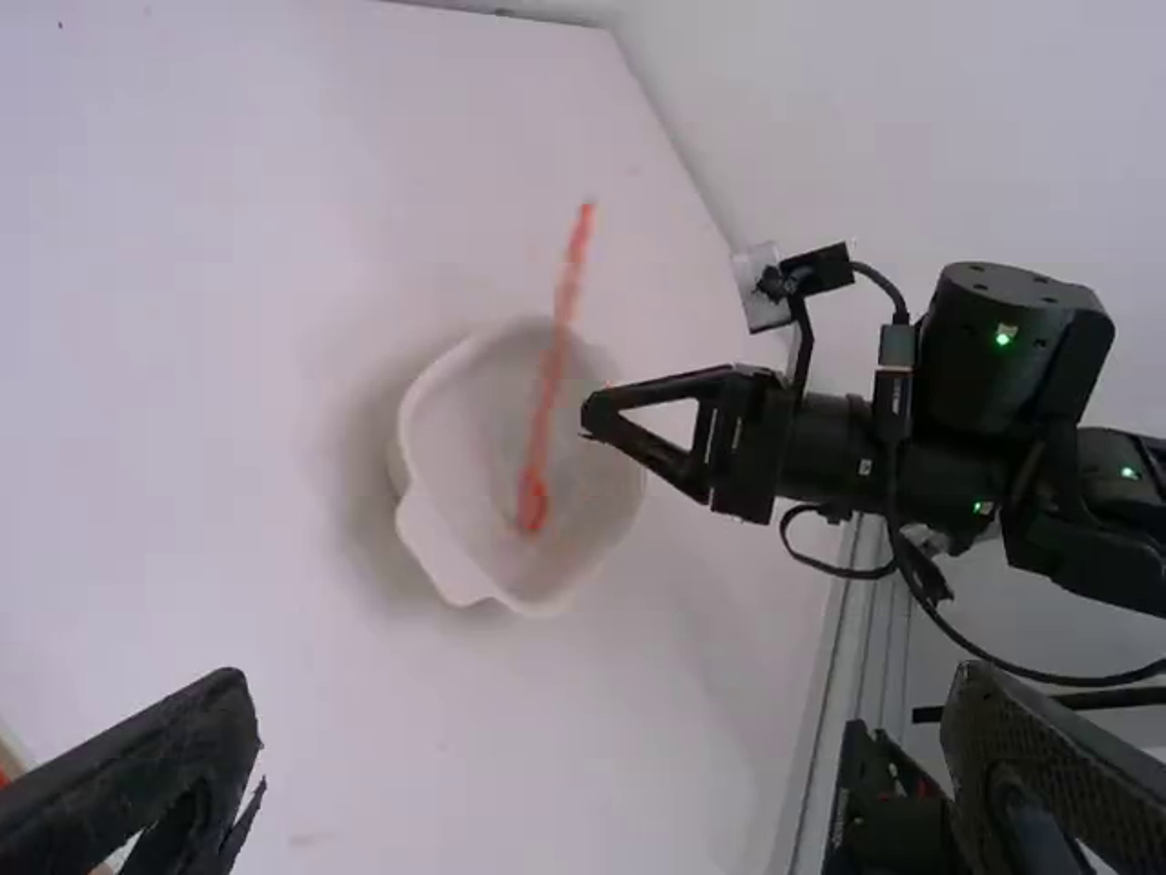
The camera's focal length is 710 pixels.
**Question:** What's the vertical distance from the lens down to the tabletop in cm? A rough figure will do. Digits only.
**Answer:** 29

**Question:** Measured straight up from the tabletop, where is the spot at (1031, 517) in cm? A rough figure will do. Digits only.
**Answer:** 25

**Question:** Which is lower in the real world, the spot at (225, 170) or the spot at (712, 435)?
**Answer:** spot at (225, 170)

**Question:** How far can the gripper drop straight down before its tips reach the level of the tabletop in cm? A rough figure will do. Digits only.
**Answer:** 23

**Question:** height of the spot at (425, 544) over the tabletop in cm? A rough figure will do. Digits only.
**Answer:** 4

